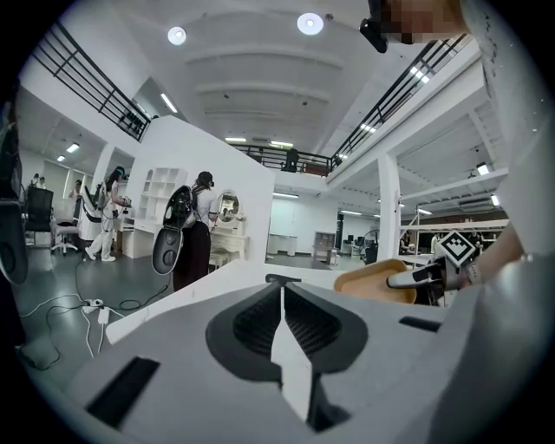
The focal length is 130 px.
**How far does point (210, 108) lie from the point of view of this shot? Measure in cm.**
449.6

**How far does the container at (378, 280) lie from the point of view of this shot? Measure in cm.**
22.9

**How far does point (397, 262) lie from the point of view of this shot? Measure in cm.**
22.1

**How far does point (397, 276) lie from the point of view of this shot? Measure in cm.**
18.4

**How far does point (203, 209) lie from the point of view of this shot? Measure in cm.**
127.2

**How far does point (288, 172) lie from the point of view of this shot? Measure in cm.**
392.8

